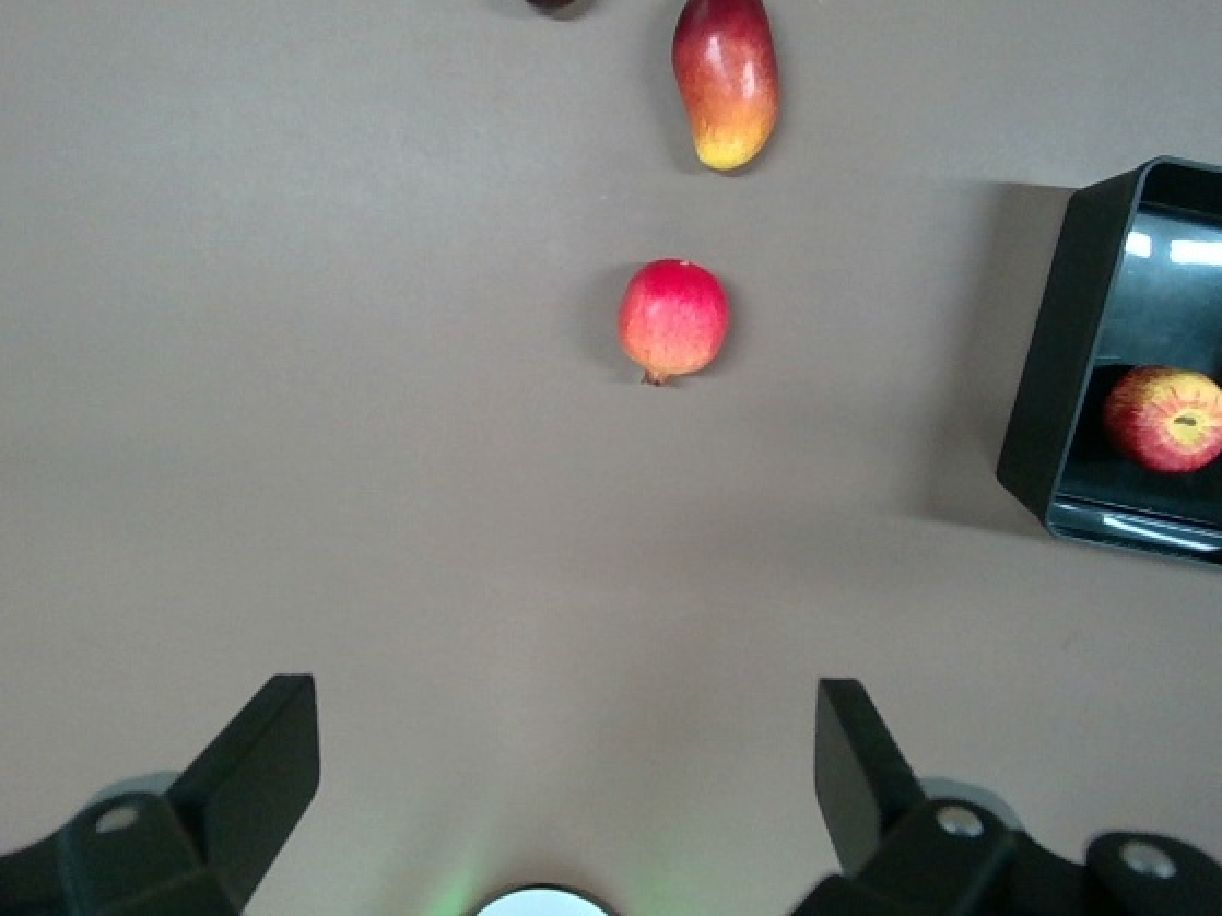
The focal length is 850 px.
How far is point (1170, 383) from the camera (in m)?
0.561
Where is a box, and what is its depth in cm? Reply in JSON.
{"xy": [1061, 359], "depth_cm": 56.3}
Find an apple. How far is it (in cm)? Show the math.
Pixel: (1170, 420)
Opposite edges: (1168, 368), (1168, 473)
Apparent size = 473 − 368 = 105 px
Real size ≈ 7.1 cm
Distance from the camera = focal length × real size / apparent size = 850 × 7.1 / 105 = 57.5 cm
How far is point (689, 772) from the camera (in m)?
0.685
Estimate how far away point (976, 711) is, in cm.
66.9
